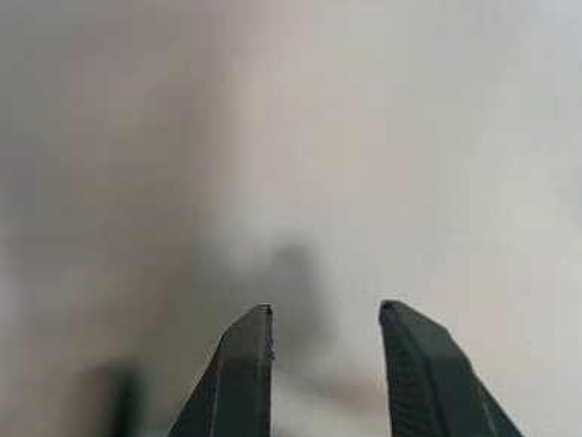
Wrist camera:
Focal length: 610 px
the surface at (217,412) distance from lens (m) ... 0.077
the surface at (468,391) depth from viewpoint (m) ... 0.080
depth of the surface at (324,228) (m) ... 0.174
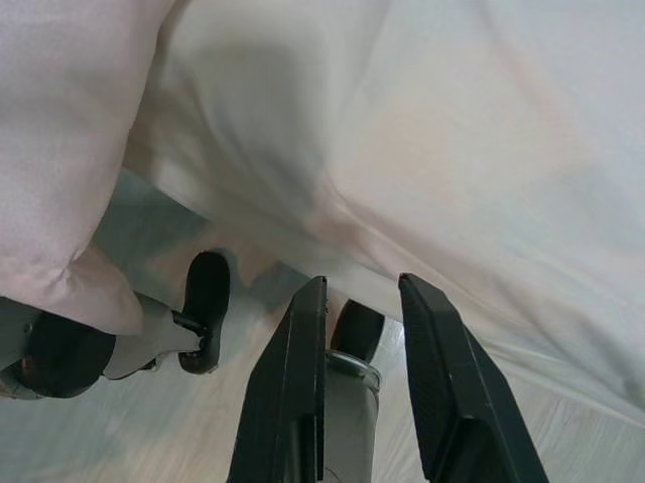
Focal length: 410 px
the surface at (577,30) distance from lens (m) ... 0.155
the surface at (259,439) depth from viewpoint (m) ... 0.064
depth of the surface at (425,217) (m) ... 0.157
